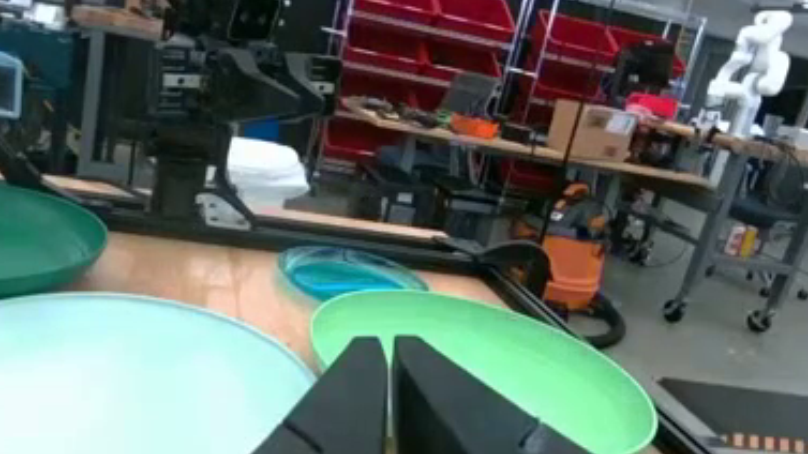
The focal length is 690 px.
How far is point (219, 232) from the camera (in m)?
0.760
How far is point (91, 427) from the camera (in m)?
0.393
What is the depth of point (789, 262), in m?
3.932
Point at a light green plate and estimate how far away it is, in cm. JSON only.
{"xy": [543, 369], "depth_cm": 56.4}
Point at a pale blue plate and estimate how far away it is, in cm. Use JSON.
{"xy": [58, 399], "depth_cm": 41.1}
